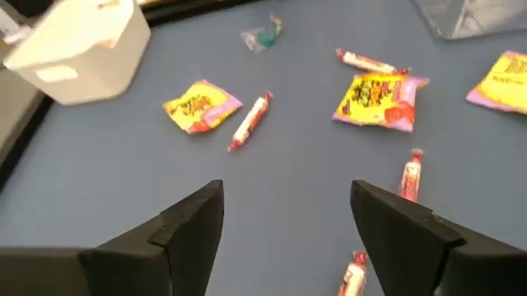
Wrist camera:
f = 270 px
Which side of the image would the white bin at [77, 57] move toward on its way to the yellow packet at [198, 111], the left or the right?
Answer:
Right
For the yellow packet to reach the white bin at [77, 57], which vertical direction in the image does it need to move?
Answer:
Up
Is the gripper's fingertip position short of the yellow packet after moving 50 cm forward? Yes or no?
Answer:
No
